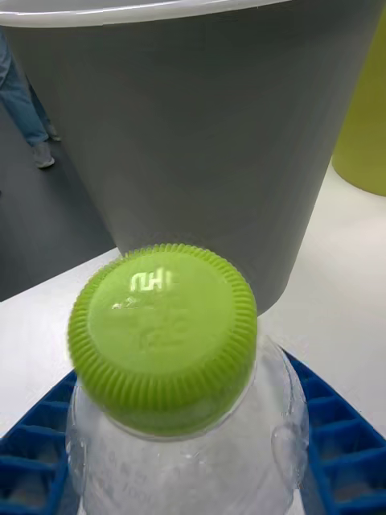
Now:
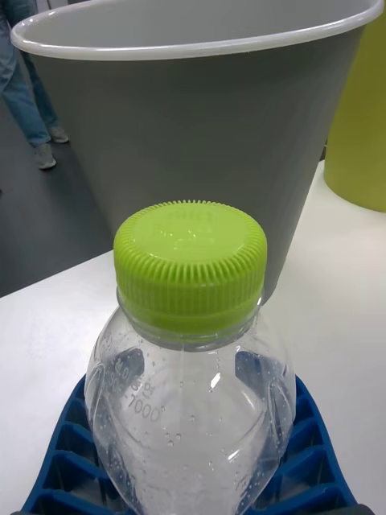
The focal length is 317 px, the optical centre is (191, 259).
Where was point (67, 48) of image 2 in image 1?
[43, 15]
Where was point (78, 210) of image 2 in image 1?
[78, 208]
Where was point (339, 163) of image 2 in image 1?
[349, 150]
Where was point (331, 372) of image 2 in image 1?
[352, 375]
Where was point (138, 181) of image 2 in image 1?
[135, 173]
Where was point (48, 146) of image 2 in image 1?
[46, 145]
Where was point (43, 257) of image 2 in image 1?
[44, 257]
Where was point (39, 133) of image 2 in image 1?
[37, 131]
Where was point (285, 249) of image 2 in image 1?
[298, 243]
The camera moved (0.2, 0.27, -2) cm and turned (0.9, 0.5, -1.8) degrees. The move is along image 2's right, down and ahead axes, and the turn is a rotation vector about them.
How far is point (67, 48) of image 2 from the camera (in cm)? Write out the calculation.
Match in image 1: (43, 15)
Lens distortion: small
With the camera's turn undone = (43, 15) rotated by (-0.9, -0.5, 1.8) degrees = (49, 17)
Disparity in y = 17 - 48 = -31 px
Pixels from centre = 17 - 259 = -242 px
Depth = (focal length × move down - pixels from centre × move ahead) / disparity = (317 × 0.27 - (-242) × (-2)) / (-31) = (85.59 - 484) / (-31) = -398.41 / (-31) = 12.9 cm
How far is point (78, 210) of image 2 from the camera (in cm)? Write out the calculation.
Match in image 1: (78, 208)
Lens distortion: small
With the camera's turn undone = (78, 208) rotated by (-0.9, -0.5, 1.8) degrees = (77, 209)
Disparity in x = 77 - 78 = -1 px, too small to triangulate
Depth ≈ 169.0 cm
